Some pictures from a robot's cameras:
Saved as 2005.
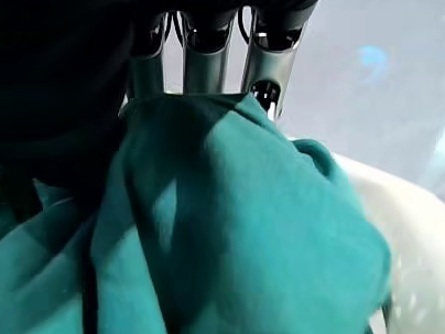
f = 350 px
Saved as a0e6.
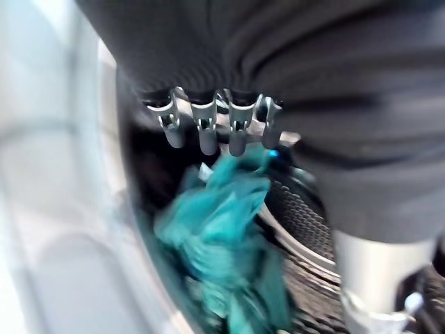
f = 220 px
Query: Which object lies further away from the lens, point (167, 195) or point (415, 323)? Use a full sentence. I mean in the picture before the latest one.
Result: Of point (167, 195) and point (415, 323), the one sitting further away is point (415, 323).
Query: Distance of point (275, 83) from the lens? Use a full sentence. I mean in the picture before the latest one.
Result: Measured from the camera, point (275, 83) is 0.119 metres away.
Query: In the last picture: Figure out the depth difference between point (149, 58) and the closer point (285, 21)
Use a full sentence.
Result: Measured from the camera, point (149, 58) sits behind point (285, 21) by 0.020 metres.
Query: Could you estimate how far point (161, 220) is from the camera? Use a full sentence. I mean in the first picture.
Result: By my estimate, point (161, 220) is 0.068 metres from the camera.
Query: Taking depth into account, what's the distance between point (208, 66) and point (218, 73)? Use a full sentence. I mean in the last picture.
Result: The estimated distance from point (218, 73) to point (208, 66) is 0.004 metres.
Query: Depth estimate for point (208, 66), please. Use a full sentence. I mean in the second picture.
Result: The estimated depth of point (208, 66) from the camera is 0.064 metres.
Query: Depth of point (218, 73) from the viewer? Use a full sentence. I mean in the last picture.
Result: The camera's distance to point (218, 73) comes out to 0.067 metres.
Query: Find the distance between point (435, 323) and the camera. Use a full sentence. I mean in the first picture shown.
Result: From where the picture was taken, point (435, 323) is about 0.112 metres away.
